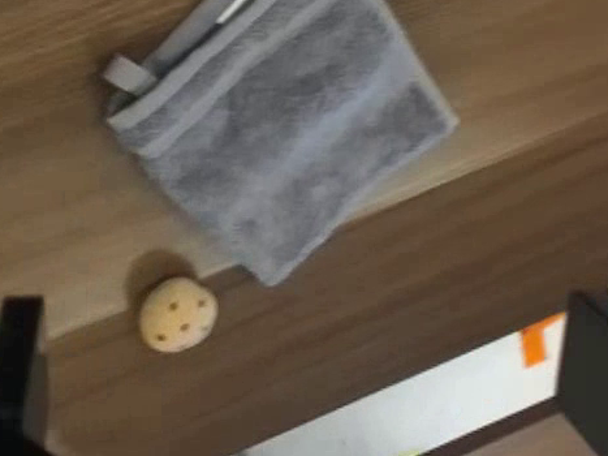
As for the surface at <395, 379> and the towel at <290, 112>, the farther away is the surface at <395, 379>.
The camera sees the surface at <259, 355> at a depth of 70.0 centimeters.
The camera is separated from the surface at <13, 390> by 12.2 centimeters.
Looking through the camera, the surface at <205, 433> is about 71.2 centimeters away.
